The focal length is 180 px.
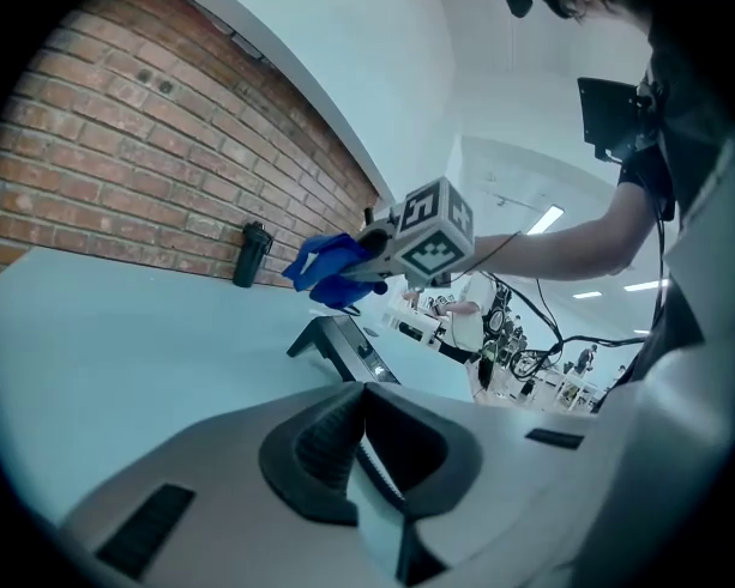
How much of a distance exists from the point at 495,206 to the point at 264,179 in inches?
175.11

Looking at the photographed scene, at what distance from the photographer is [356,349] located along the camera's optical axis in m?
0.319

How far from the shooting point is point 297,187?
60.2 centimetres

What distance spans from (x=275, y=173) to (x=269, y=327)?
512mm

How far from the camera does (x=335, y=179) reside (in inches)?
28.60

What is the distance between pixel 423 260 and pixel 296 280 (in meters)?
0.202

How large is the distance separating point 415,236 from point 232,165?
58.4cm

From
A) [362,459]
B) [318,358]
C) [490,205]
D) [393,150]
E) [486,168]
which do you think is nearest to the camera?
[362,459]

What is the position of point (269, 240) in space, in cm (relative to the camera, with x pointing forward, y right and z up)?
(52.2, -31.3, 17.2)

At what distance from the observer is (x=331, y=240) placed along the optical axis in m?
0.258

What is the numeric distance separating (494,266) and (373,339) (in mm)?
452

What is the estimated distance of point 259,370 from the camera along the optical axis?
241 millimetres

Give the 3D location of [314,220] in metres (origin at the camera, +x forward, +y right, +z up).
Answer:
(0.742, -0.231, 0.321)

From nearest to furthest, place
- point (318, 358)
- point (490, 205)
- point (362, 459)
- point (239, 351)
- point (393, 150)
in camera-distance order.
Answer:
1. point (362, 459)
2. point (239, 351)
3. point (318, 358)
4. point (393, 150)
5. point (490, 205)

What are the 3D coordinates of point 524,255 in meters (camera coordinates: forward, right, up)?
(0.225, 0.243, 0.059)

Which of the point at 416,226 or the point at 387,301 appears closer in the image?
the point at 416,226

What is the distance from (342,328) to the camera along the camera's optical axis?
0.330 metres

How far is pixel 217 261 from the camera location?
0.470 meters

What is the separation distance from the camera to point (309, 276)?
278mm

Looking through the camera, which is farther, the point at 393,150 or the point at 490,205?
the point at 490,205

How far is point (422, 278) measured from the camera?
223 mm

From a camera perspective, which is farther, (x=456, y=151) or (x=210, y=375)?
(x=456, y=151)

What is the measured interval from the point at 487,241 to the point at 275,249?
0.675 m
